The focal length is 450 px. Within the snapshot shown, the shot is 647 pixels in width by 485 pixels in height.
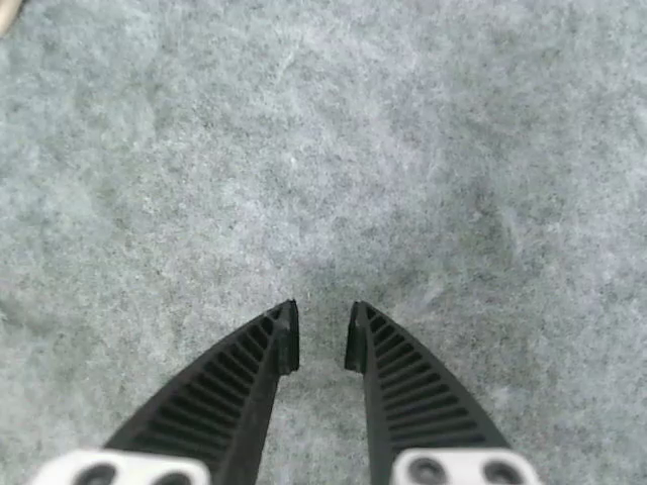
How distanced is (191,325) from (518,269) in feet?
0.368

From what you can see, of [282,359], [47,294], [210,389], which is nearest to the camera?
[210,389]

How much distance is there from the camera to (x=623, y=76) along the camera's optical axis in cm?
17.2

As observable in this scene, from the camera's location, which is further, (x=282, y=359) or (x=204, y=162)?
(x=204, y=162)

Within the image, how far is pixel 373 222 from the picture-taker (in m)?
0.156

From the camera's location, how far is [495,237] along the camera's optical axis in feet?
0.525

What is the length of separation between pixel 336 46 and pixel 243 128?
0.144 feet

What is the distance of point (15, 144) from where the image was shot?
144 millimetres

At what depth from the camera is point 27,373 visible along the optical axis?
13.8 cm

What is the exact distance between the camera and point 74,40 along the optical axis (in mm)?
149

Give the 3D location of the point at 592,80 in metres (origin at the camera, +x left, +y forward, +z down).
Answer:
(-0.096, 0.170, -0.060)

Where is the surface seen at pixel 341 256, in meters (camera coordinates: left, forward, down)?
(-0.003, 0.154, 0.004)

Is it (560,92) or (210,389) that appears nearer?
(210,389)

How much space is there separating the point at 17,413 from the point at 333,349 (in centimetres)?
9.7

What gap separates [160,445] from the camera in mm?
77

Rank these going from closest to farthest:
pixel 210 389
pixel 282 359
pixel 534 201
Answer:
pixel 210 389 → pixel 282 359 → pixel 534 201

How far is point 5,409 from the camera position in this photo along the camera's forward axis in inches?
5.36

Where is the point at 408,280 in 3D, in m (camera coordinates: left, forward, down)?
(-0.026, 0.156, 0.013)

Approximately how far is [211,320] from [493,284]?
0.096 meters

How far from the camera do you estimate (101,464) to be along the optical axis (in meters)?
0.069

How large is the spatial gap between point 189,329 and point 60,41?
0.338 ft

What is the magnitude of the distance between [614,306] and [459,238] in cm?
6.1
